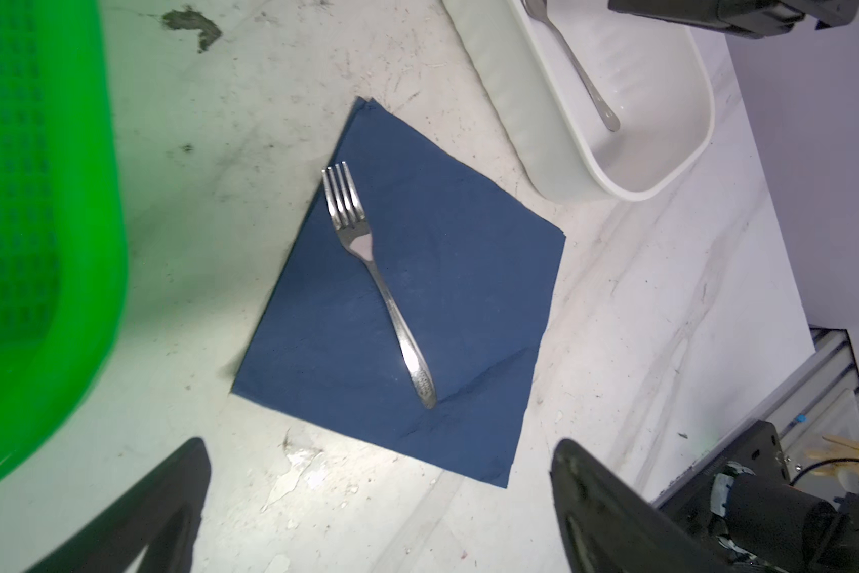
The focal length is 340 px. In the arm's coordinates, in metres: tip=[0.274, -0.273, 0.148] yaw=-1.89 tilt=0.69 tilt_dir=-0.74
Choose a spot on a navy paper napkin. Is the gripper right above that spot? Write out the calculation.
Navy paper napkin: at (468, 253)
Spot straight below the gripper: (314, 384)
Offset right in the image ≈ 0.112 m
Offset up in the image ≈ 0.084 m
Image right, in the arm's axes = (cos(yaw), sin(yaw)) = (cos(-1.89), sin(-1.89)) = (-0.314, -0.949)
Image up, in the arm's axes = (-sin(yaw), cos(yaw)) = (0.949, -0.314)
Move = offset right · image right + offset up · image up = 0.112 · (-0.314, -0.949) + 0.084 · (0.949, -0.314) = (0.045, -0.133) m
Target = tip + move = (0.274, -0.273) + (0.045, -0.133) = (0.319, -0.406) m
Length of the move = √(0.045² + (-0.133)²) = 0.140 m
Lined up (within 0.02 m)? 0.140 ≥ 0.02, so no
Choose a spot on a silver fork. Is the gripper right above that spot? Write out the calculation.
Silver fork: at (347, 213)
Spot straight below the gripper: (314, 384)
Offset right in the image ≈ 0.018 m
Offset up in the image ≈ 0.103 m
Image right, in the arm's axes = (cos(yaw), sin(yaw)) = (cos(-1.89), sin(-1.89)) = (-0.314, -0.949)
Image up, in the arm's axes = (-sin(yaw), cos(yaw)) = (0.949, -0.314)
Move = offset right · image right + offset up · image up = 0.018 · (-0.314, -0.949) + 0.103 · (0.949, -0.314) = (0.092, -0.049) m
Target = tip + move = (0.274, -0.273) + (0.092, -0.049) = (0.366, -0.322) m
Length of the move = √(0.092² + (-0.049)²) = 0.104 m
Lined up (within 0.02 m)? 0.104 ≥ 0.02, so no
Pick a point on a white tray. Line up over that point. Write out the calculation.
White tray: at (637, 54)
Spot straight below the gripper: (314, 384)
Offset right in the image ≈ 0.275 m
Offset up in the image ≈ 0.256 m
Image right, in the arm's axes = (cos(yaw), sin(yaw)) = (cos(-1.89), sin(-1.89)) = (-0.314, -0.949)
Image up, in the arm's axes = (-sin(yaw), cos(yaw)) = (0.949, -0.314)
Move = offset right · image right + offset up · image up = 0.275 · (-0.314, -0.949) + 0.256 · (0.949, -0.314) = (0.157, -0.341) m
Target = tip + move = (0.274, -0.273) + (0.157, -0.341) = (0.431, -0.614) m
Length of the move = √(0.157² + (-0.341)²) = 0.375 m
Lined up to begin with (within 0.02 m)? 0.375 ≥ 0.02, so no
